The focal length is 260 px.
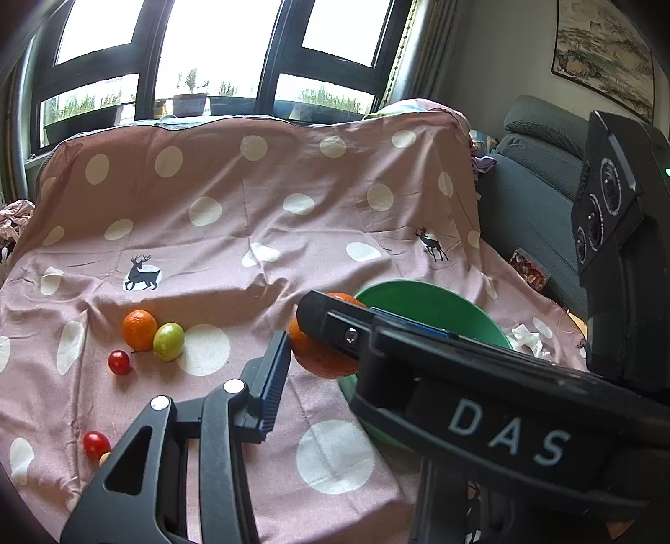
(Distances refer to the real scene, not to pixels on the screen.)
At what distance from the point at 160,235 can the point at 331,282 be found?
0.314m

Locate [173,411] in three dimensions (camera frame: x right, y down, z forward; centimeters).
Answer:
(-5.2, 4.4, 6.1)

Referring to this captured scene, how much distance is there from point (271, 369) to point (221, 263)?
1.056ft

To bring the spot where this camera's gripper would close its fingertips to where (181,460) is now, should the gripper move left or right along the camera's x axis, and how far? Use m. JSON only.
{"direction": "left", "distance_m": 0.047}

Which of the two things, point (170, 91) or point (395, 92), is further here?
point (395, 92)

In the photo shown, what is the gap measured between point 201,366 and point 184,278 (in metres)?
0.144

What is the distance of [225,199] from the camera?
1.508 feet

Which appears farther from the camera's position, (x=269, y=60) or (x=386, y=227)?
(x=269, y=60)

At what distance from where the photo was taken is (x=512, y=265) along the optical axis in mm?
556

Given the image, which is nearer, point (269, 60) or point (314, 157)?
point (314, 157)

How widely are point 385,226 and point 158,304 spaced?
1.531ft

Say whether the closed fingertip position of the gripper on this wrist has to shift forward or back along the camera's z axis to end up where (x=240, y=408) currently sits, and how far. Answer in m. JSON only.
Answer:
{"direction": "back", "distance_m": 0.061}

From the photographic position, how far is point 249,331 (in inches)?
11.22

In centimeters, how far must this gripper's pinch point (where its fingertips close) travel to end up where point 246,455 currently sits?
14.9

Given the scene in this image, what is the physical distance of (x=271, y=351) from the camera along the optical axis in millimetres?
96

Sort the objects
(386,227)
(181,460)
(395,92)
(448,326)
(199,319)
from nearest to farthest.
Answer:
(181,460), (199,319), (448,326), (386,227), (395,92)

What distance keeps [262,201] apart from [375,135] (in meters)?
0.353

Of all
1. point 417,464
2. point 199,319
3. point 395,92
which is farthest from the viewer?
point 395,92

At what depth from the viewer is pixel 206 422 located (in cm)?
5.7

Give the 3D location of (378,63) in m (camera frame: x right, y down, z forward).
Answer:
(0.229, -1.141, 1.033)

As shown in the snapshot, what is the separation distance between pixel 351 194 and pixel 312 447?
0.516 metres

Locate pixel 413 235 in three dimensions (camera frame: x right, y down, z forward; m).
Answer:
(0.178, -0.087, 0.565)

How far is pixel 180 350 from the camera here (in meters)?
0.227

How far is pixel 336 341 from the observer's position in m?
0.086

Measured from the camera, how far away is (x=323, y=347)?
0.336 ft

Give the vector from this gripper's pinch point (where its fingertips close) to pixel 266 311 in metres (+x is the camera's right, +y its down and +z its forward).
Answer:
(-0.081, 0.010, 0.161)

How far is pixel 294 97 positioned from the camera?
3.488 feet
